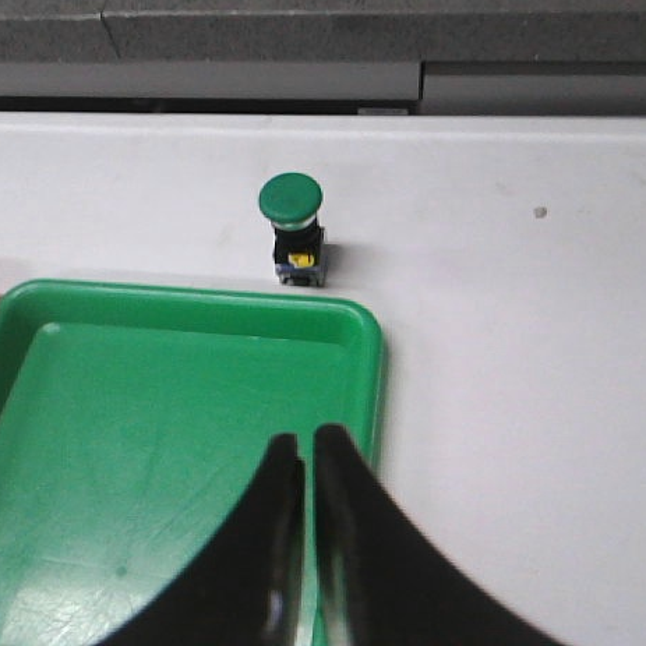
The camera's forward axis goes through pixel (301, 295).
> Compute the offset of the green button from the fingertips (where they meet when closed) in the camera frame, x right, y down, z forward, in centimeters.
(-0.8, -9.0, 28.6)
